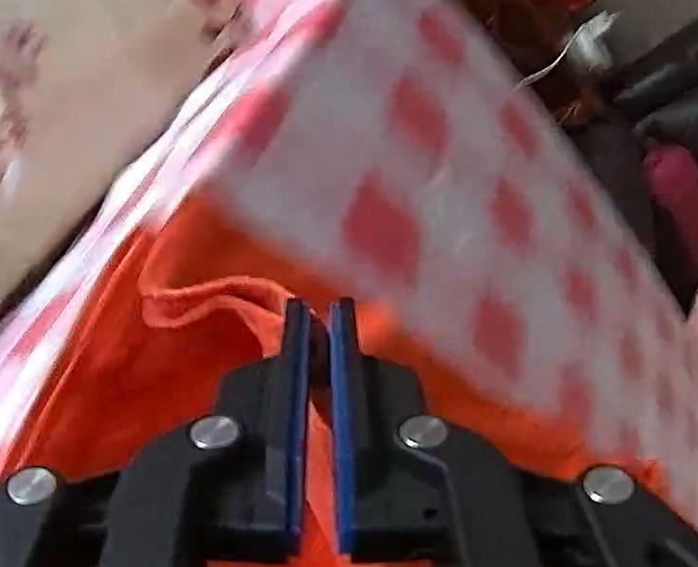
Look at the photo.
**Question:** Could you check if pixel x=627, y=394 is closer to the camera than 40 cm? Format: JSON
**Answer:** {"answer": false}

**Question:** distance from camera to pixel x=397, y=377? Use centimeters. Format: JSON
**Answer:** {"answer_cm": 10.1}

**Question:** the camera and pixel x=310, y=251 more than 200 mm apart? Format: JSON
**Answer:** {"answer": true}

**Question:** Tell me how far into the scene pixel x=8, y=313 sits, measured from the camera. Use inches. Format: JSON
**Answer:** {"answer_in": 15.1}

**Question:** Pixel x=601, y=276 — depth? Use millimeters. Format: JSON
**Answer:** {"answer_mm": 584}

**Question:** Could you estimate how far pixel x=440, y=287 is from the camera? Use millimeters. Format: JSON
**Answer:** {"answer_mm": 375}

